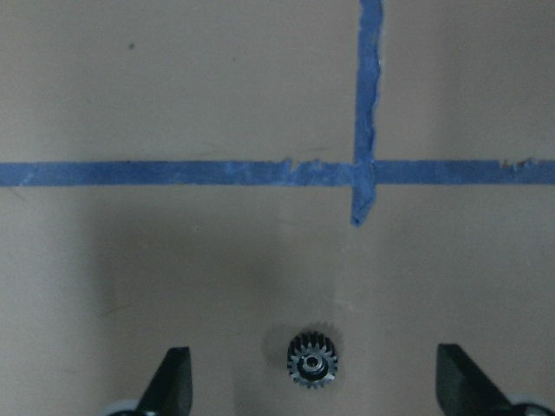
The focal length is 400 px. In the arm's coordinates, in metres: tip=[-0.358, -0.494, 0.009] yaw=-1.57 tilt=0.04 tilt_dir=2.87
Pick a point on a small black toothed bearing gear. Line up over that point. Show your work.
Small black toothed bearing gear: at (310, 353)
Spot straight below the gripper: (308, 336)
Gap right in the image ≈ 0.001 m
Gap up in the image ≈ -0.007 m
Image right, in the arm's axes = (cos(yaw), sin(yaw)) = (cos(-1.57), sin(-1.57)) = (0.001, -1.000)
Image up, in the arm's axes = (-sin(yaw), cos(yaw)) = (1.000, 0.001)
Move = gap right · image right + gap up · image up = 0.001 · (0.001, -1.000) + (-0.007) · (1.000, 0.001) = (-0.007, -0.001) m
Goal = tip + move = (-0.358, -0.494) + (-0.007, -0.001) = (-0.365, -0.495) m
Distance to move = √((-0.007)² + (-0.001)²) = 0.007 m
Lined up before moving (within 0.02 m)? 0.007 < 0.02, so yes
